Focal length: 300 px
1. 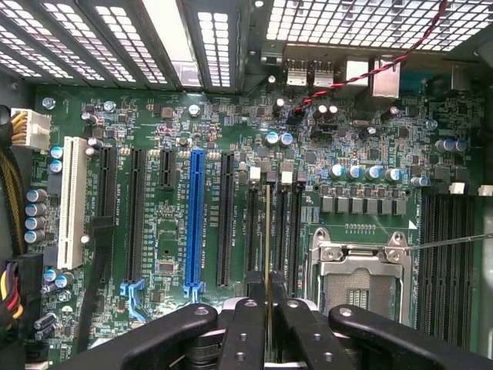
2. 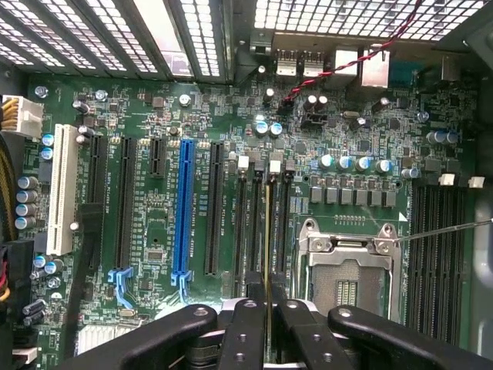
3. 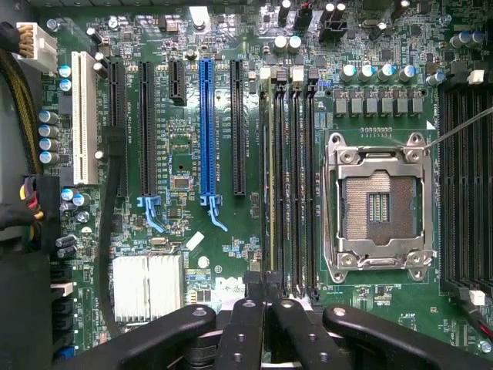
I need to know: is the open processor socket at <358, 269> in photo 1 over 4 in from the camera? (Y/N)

Y

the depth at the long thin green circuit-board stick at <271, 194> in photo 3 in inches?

8.2 in

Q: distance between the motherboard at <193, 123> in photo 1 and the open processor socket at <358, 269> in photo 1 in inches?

6.1 in

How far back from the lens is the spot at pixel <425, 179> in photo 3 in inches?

8.3 in

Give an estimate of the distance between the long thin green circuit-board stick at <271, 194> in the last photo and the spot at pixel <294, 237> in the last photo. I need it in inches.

1.3 in

